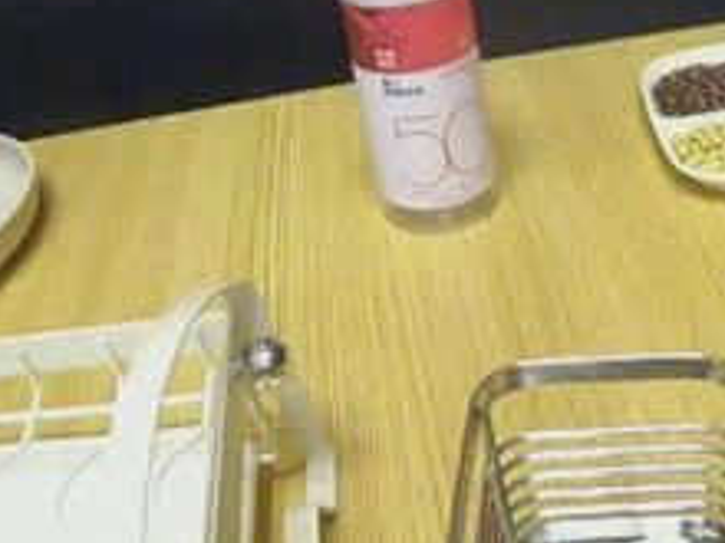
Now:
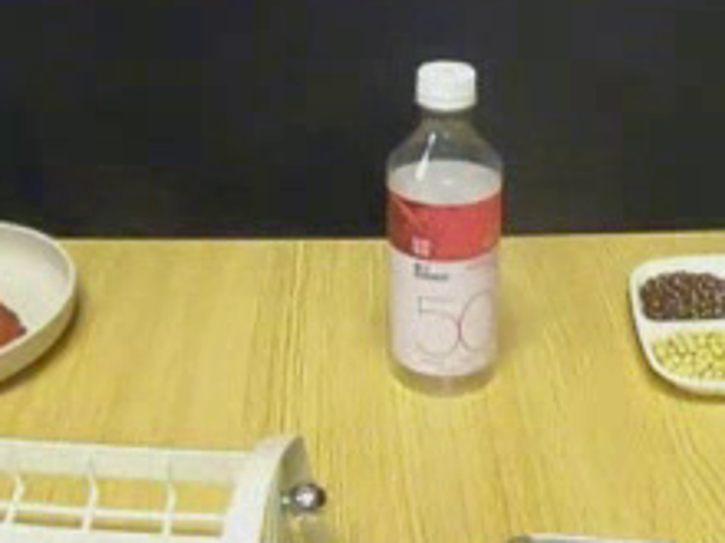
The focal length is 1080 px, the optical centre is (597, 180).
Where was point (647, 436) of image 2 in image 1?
[680, 247]
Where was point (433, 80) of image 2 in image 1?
out of view
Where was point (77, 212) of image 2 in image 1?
[44, 113]
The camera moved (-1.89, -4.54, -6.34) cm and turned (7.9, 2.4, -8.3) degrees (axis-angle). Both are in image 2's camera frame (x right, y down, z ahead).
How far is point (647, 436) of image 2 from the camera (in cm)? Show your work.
Match in image 1: (680, 247)
Lens distortion: too large to triangulate
Estimated depth ≈ 54.2 cm
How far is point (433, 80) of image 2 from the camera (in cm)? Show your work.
Match in image 1: out of view, so can't triangulate
Estimated depth ≈ 50.7 cm
